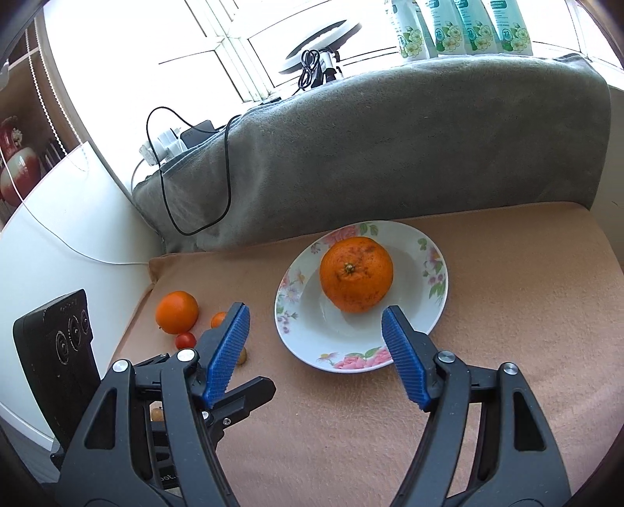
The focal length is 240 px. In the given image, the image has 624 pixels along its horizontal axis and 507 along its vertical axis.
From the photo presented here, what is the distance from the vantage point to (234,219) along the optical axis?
34.7 centimetres

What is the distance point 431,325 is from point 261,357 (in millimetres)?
184

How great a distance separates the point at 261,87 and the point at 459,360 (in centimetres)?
113.4

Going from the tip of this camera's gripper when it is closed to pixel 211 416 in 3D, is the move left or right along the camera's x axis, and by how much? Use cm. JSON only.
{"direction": "left", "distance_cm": 5.6}

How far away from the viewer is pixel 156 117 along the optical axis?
0.480 m

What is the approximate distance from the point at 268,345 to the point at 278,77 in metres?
1.069

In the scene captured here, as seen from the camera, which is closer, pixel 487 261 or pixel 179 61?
pixel 487 261

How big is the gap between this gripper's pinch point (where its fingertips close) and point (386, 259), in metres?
0.118

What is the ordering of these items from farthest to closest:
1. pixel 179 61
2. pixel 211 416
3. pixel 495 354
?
pixel 179 61
pixel 495 354
pixel 211 416

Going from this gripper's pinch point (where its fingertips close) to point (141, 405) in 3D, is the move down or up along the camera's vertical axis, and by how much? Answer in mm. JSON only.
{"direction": "down", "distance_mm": 23}

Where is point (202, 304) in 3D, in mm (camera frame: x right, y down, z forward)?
(-184, 96, 360)

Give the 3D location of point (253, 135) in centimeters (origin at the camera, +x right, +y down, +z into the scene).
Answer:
(-6.9, -12.8, 25.1)

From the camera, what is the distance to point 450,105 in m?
0.166

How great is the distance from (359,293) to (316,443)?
145 mm

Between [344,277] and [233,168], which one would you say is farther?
[233,168]

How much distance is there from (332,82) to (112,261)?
1.780 ft

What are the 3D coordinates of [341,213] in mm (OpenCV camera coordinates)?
(35, -42, 297)

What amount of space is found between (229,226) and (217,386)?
1.048 feet

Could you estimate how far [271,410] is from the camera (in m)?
0.196

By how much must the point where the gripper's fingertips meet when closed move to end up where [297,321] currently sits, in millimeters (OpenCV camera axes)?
(-18, 42, 114)

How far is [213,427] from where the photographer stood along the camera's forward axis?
94 mm

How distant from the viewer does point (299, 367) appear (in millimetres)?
222

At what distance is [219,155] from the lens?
28.5 centimetres

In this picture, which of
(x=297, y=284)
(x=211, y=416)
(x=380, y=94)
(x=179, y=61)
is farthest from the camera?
(x=179, y=61)

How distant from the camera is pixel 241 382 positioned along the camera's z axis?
0.233m

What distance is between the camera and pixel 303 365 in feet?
0.731
